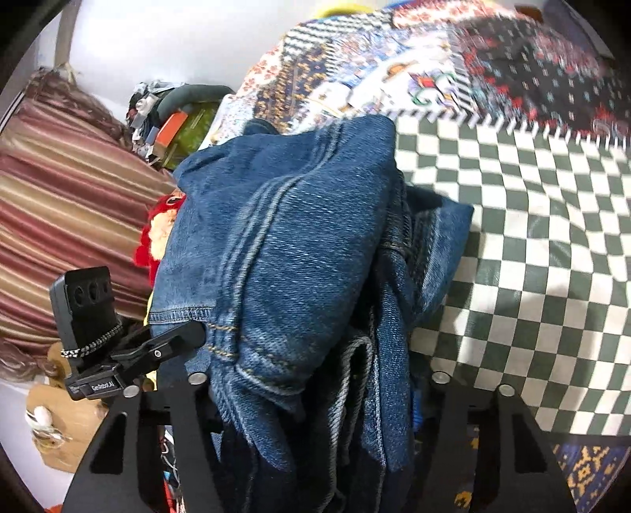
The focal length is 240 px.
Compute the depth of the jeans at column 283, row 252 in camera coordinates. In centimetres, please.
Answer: 7.3
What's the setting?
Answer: It's an indoor room with striped curtains and a checked cloth spread out beside patterned fabric.
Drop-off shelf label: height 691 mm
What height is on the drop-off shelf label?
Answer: 691 mm
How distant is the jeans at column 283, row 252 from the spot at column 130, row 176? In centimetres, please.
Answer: 194.1
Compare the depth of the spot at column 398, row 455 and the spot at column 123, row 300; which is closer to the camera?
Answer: spot at column 398, row 455
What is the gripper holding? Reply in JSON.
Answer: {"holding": "blue denim garment"}
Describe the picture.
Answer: A black gripper holds up a bunched blue denim garment in a cluttered room with a green-and-white checked cloth, patterned fabric and striped curtains.
